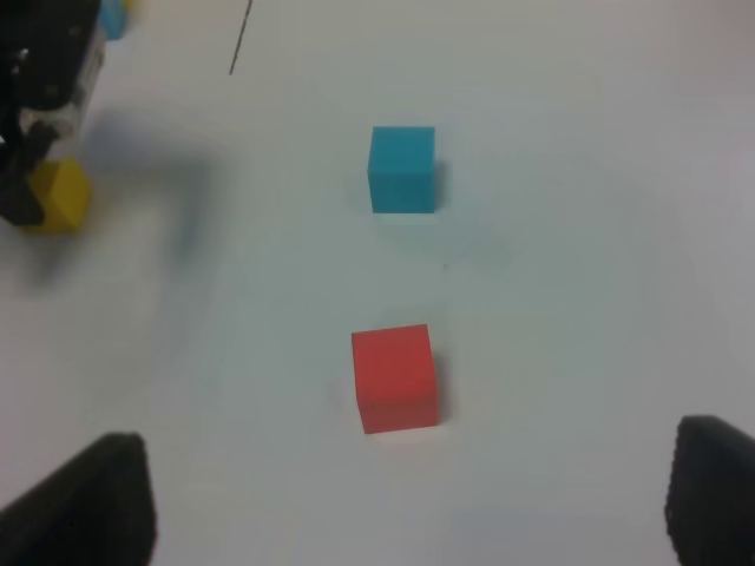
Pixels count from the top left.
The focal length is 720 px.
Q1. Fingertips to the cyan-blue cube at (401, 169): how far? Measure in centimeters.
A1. 33.8 centimeters.

